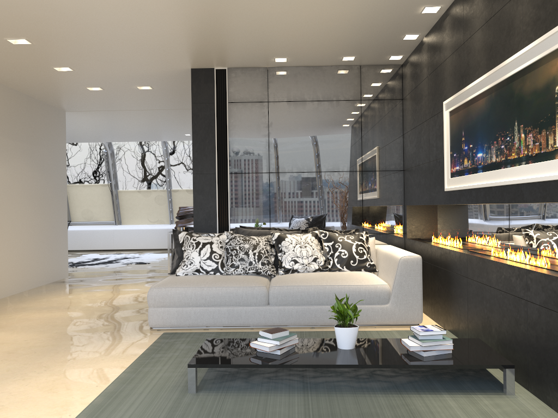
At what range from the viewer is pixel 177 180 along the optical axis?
1381 centimetres

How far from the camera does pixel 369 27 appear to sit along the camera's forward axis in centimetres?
471

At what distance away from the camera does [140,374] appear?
337 centimetres

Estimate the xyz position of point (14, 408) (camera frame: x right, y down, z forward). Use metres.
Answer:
(-1.55, 1.17, 2.84)

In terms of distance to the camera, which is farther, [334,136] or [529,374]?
[334,136]

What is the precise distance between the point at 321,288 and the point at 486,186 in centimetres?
181

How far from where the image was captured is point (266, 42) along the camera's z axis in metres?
5.10

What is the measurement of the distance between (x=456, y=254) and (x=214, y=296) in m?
2.22

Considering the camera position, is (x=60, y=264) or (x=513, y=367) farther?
(x=60, y=264)

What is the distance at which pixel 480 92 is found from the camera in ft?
11.6

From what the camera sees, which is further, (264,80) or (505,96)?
(264,80)

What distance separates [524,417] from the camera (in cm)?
259

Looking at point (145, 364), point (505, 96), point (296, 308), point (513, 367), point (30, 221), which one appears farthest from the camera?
point (30, 221)

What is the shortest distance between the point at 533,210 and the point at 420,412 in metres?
1.82

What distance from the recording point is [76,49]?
5.20 m

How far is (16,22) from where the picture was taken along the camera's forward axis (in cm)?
443

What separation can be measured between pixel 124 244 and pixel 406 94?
1010cm

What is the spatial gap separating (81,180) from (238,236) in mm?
10078

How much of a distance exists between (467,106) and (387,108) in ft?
7.09

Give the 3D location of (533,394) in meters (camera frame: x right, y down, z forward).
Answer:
(1.52, 1.11, 2.89)

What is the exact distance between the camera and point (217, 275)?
5084mm

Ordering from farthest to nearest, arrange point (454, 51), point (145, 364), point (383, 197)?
1. point (383, 197)
2. point (454, 51)
3. point (145, 364)

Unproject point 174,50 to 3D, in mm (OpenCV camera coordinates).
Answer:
(-1152, -1739, 5308)
